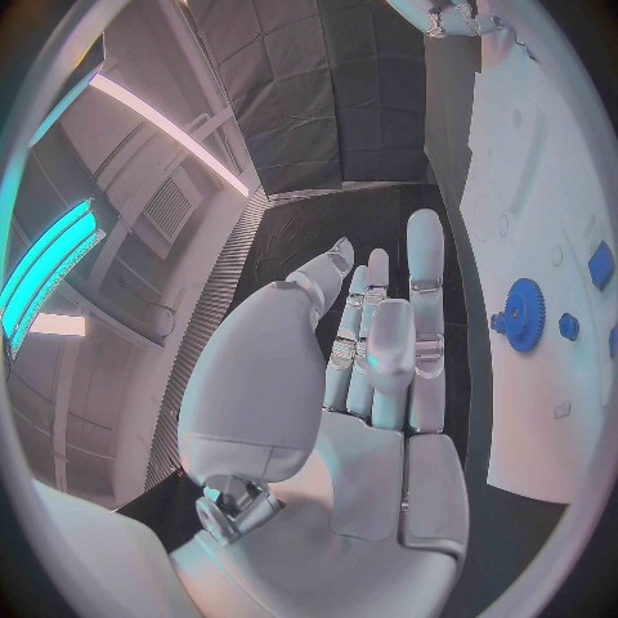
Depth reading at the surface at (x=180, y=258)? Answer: 161.6 centimetres
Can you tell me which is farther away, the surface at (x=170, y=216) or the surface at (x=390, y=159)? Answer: The surface at (x=170, y=216)
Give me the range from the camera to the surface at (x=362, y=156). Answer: 106.6 centimetres
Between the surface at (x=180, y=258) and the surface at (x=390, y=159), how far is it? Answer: 219.1 centimetres
